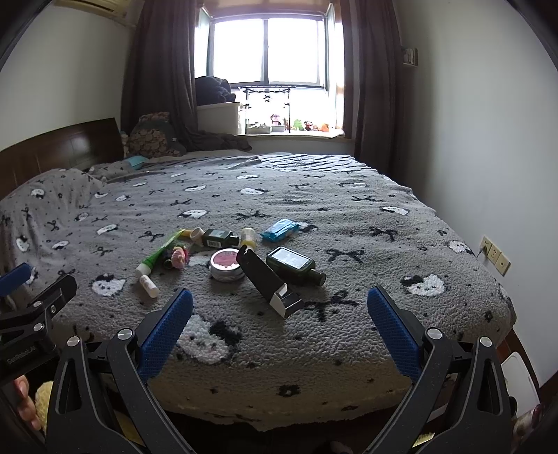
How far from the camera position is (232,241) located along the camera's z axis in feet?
1.468

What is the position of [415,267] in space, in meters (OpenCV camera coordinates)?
(0.274, 0.075, 0.362)

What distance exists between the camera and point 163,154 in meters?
1.559

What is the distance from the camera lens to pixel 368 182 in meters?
0.818

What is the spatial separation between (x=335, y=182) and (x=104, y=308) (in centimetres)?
83.7

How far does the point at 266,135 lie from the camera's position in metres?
1.706

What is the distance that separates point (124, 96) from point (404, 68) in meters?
2.573

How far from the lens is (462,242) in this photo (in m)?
0.432

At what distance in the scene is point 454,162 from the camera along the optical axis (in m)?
1.044

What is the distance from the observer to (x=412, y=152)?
4.936 ft

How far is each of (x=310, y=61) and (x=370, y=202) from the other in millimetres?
2297

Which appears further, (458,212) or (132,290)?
(458,212)

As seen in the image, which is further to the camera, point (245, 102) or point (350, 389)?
point (245, 102)

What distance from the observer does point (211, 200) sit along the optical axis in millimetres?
684

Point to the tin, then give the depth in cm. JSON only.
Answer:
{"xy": [227, 265], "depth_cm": 36.1}

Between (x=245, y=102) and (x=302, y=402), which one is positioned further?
(x=245, y=102)

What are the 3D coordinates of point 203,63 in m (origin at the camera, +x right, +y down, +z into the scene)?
(-0.861, -1.936, 1.834)

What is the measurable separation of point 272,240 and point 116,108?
201.9 centimetres
